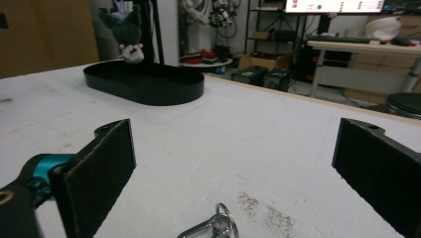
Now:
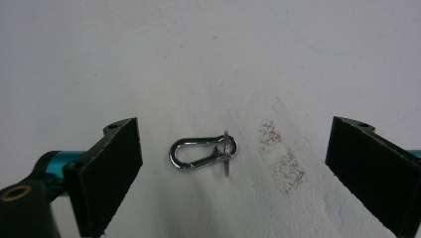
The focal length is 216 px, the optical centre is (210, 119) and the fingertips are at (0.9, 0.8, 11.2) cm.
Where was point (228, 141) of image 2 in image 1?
[220, 219]
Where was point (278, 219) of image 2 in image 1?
out of view
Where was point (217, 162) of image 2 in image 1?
out of view
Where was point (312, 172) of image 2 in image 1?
[294, 214]
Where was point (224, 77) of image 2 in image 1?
[191, 176]
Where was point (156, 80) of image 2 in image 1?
[132, 199]
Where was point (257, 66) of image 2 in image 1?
[211, 161]
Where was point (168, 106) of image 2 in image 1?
[153, 214]
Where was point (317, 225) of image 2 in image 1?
out of view
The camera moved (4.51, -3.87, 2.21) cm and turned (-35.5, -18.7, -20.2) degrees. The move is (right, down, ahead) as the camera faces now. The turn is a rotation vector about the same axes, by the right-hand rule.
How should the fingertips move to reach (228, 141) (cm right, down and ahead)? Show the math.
Match in image 1: (220, 219)
Lens distortion: small
Corrected for the turn = (220, 219) rotated by (35.5, 18.7, 20.2) degrees = (280, 91)
Shift in x = 280 − 228 = 52 px
Pixels from centre = 280 − 210 = 70 px
Depth = (focal length × move right − pixels from centre × move ahead) ÷ shift = (216 × 4.51 − 70 × 2.21) ÷ 52 = (974.16 − 154.7) ÷ 52 = 819.46 ÷ 52 = 15.8 cm
Right of the camera = (x − centre x) × depth ÷ focal length = (228 − 210) × 15.8 ÷ 216 = 1.3 cm
Down from the camera = (y − centre y) × depth ÷ focal length = (141 − 119) × 15.8 ÷ 216 = 1.6 cm
From the fingertips = (right, down, depth) − fingertips = (1.3, 1.6, 15.8) − (0.9, 0.8, 11.2) = (0.4, 0.8, 4.6) cm
Is that point where the fingertips would close? no
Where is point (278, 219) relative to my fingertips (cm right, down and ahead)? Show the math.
Match in image 1: out of view, so can't triangulate
Depth ≈ 13.9 cm
Right of the camera = (x − centre x) × depth ÷ focal length = (278 − 210) × 13.9 ÷ 216 = 4.4 cm
Down from the camera = (y − centre y) × depth ÷ focal length = (219 − 119) × 13.9 ÷ 216 = 6.4 cm
From the fingertips = (right, down, depth) − fingertips = (4.4, 6.4, 13.9) − (0.9, 0.8, 11.2) = (3.5, 5.6, 2.7) cm
Is that point where the fingertips would close? no
